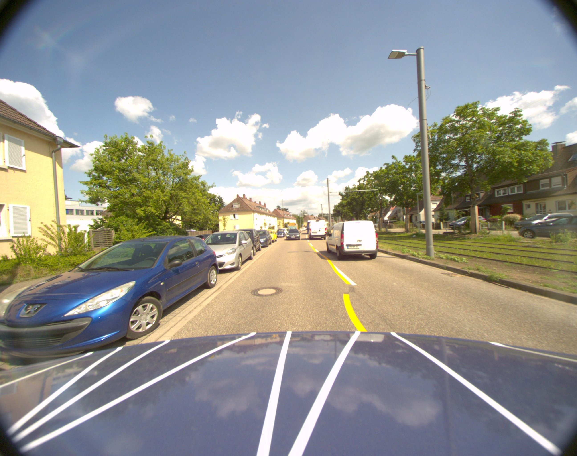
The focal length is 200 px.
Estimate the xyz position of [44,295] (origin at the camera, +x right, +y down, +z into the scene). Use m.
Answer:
(-3.31, 0.88, 2.73)

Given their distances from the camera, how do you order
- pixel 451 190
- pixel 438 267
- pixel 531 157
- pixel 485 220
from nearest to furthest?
pixel 438 267 → pixel 531 157 → pixel 451 190 → pixel 485 220

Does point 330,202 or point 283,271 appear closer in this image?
point 283,271

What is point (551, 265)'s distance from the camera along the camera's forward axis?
294 inches

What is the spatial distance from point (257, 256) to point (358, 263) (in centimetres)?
586

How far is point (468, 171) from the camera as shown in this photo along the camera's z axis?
18.2m

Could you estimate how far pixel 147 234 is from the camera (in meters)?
16.0

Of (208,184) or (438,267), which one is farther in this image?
(208,184)

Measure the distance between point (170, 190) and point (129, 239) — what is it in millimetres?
7605

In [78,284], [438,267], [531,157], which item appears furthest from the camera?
[531,157]

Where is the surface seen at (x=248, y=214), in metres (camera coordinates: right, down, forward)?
(-10.07, -3.89, 50.24)

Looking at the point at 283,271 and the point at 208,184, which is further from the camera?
the point at 208,184

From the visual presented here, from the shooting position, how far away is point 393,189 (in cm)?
2870

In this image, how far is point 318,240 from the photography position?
2669 centimetres

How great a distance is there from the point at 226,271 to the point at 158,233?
13.0m

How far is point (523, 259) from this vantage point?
28.7 ft

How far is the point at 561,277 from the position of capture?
19.2 ft

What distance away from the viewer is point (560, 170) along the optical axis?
77.5 ft

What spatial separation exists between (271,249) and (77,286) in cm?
1348

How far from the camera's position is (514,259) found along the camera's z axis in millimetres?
8854

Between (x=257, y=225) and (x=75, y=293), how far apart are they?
51.1 m

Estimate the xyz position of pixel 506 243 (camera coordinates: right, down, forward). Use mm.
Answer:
(13725, 856, 12814)

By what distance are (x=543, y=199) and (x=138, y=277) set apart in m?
37.2
